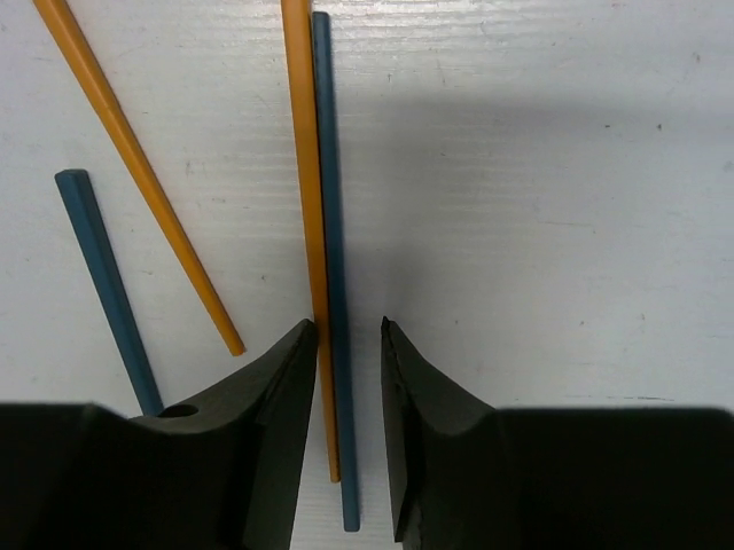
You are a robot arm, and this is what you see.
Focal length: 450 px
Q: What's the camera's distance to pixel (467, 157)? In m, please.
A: approx. 0.128 metres
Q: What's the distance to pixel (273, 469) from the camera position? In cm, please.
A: approx. 8.0 centimetres
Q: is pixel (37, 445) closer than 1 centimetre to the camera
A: no
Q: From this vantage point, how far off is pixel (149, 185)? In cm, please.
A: approx. 13.3 centimetres
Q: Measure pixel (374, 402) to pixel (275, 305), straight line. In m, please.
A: approx. 0.051 metres
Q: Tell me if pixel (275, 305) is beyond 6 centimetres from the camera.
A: yes
